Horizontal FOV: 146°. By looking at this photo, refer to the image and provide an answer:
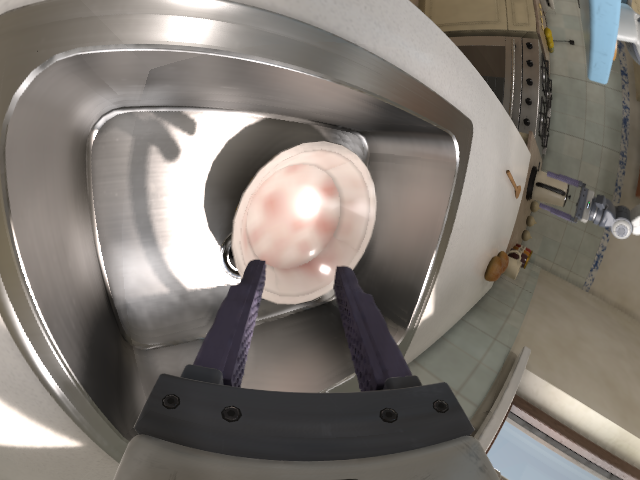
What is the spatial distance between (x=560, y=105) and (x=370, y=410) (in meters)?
2.14

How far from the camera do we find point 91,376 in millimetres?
137

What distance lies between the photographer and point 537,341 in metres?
0.60

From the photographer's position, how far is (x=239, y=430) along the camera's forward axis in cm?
4.1

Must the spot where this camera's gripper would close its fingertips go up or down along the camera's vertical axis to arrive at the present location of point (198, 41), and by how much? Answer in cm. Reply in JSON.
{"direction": "up", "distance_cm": 13.3}

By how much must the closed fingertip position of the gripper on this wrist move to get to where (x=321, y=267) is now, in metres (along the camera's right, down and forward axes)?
(0.016, 0.022, 0.247)

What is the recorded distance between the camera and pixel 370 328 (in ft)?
0.33

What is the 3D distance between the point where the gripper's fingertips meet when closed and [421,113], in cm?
20.6

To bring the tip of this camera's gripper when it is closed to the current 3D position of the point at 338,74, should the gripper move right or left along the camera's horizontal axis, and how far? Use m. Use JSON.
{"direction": "right", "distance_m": 0.027}

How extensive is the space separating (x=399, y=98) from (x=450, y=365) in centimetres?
61.4

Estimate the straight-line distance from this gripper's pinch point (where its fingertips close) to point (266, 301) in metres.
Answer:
0.28

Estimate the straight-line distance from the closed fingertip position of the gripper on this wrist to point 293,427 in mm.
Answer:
123

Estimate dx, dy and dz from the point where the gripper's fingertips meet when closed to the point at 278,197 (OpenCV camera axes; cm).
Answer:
(-4.7, -8.5, 19.4)

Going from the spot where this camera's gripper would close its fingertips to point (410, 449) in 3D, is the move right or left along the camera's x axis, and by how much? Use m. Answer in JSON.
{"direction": "right", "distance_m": 0.033}

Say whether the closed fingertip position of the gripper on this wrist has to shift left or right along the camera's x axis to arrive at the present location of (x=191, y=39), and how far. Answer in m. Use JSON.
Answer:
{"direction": "left", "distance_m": 0.058}

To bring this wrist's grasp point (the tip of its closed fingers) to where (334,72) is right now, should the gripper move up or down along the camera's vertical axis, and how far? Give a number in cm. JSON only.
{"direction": "up", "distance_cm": 14.5}

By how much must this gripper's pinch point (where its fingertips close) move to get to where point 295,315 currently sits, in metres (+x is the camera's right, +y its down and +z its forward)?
(-0.034, 0.122, 0.302)

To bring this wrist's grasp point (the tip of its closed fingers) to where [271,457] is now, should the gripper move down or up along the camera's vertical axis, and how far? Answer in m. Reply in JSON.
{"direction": "down", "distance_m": 0.020}

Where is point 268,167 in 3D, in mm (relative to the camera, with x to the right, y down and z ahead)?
(-56, -80, 265)

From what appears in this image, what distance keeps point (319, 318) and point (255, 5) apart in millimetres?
475
